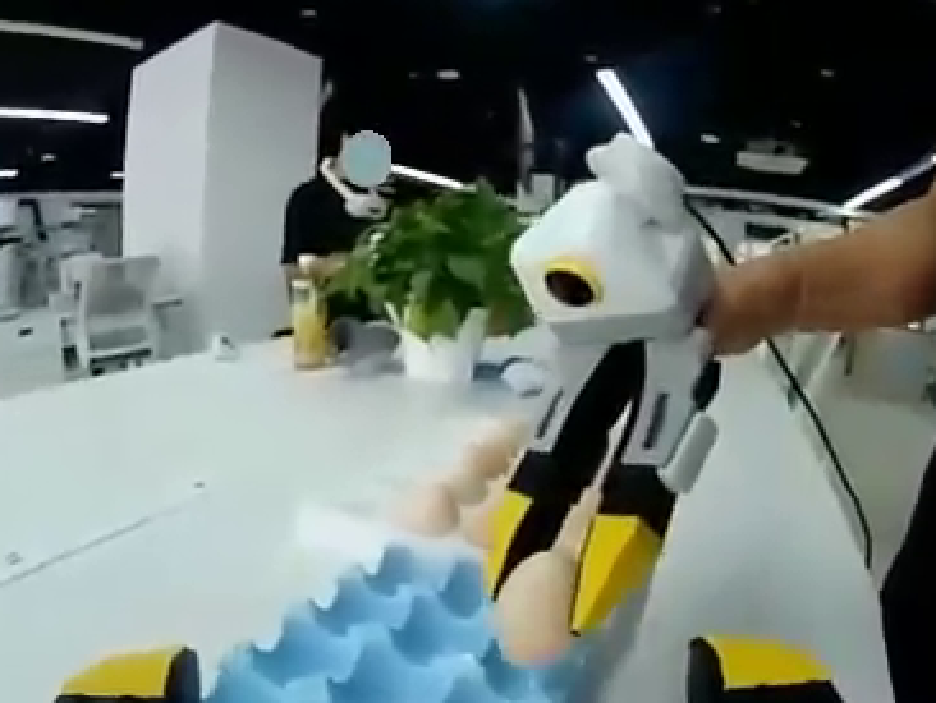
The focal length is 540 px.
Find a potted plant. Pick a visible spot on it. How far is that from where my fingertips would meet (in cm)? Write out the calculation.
Where the fingertips would meet: at (424, 606), depth ≈ 12.4 cm
Potted plant: at (430, 267), depth ≈ 79.1 cm
Ahead = object depth - fingertip depth = 79.1 - 12.4 = 66.7 cm
Right of the fingertips ≈ -0.4 cm
Down from the fingertips ≈ -24.4 cm
Total distance = sqrt(ahead^2 + right^2 + down^2) = sqrt(66.7^2 + (-0.4)^2 + (-24.4)^2) = 71.0 cm
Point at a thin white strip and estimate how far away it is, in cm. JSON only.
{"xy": [16, 113], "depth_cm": 329.4}
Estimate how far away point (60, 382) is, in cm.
216.8
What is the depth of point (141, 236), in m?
3.251
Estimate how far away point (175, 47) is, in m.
2.824
